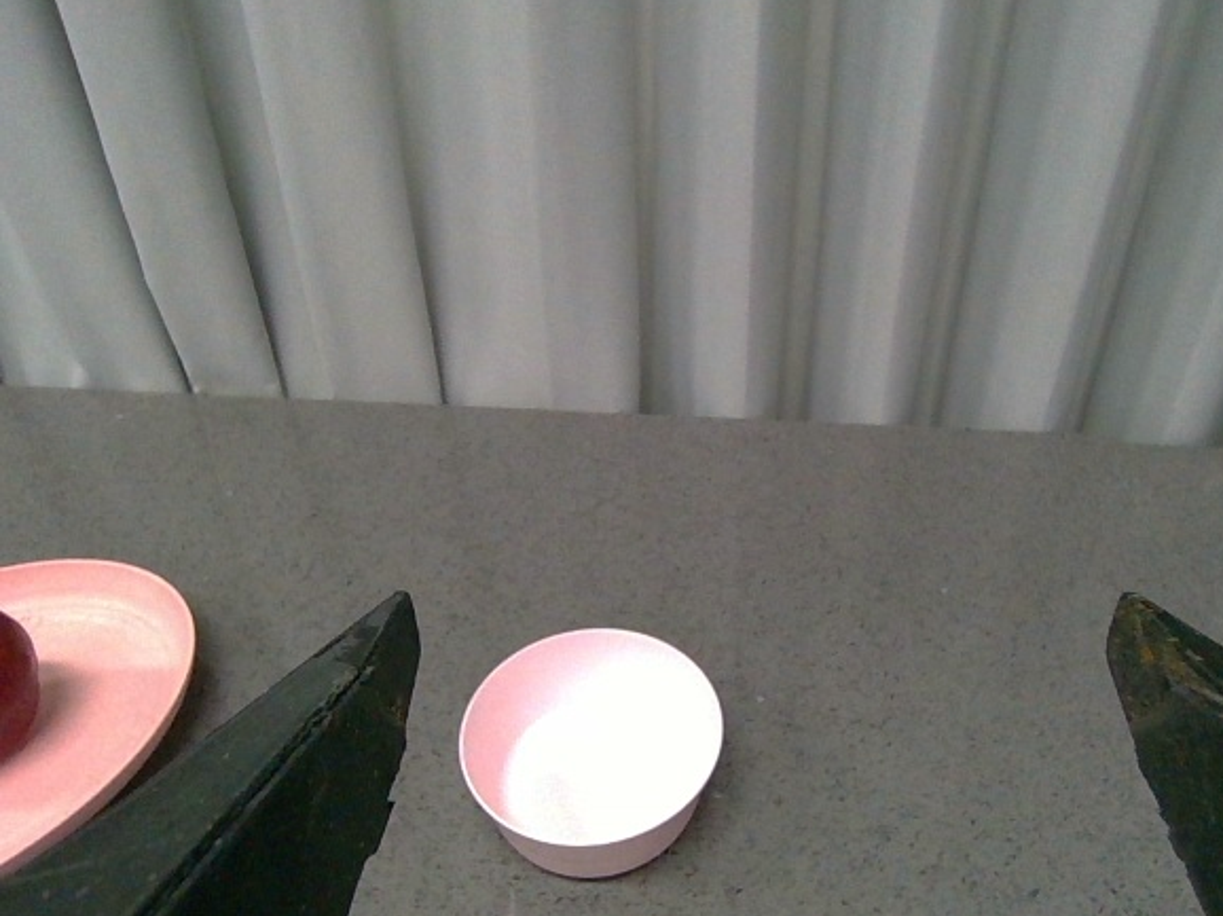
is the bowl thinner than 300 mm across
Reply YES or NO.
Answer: YES
